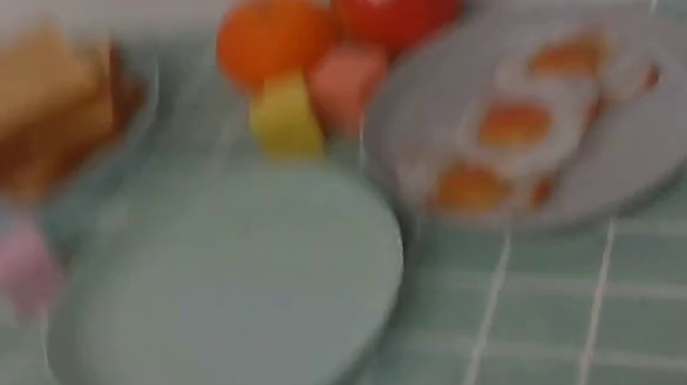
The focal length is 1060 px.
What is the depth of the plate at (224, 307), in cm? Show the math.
Physical span ≈ 18.6 cm
Edges: (46, 350), (402, 253)
Span in the image = sqrt((402 - 46)^2 + (350 - 253)^2) = 369 px
Depth = focal length * physical span / span in the image = 1060 * 18.6 / 369 = 53.4 cm
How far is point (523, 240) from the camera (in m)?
0.516
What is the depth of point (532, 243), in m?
0.514
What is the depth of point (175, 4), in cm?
74.9
